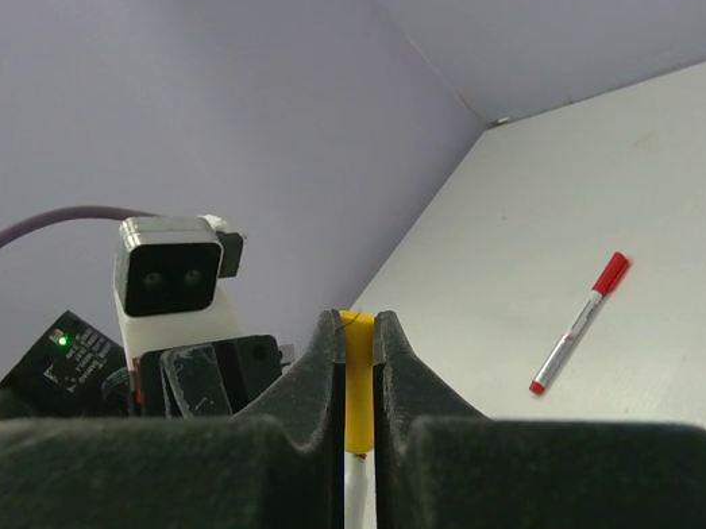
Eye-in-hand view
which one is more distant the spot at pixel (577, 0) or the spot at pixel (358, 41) The spot at pixel (358, 41).
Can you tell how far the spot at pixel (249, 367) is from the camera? About 23.8cm.
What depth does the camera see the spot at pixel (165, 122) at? About 74.9cm.
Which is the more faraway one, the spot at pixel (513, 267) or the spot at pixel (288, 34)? The spot at pixel (288, 34).
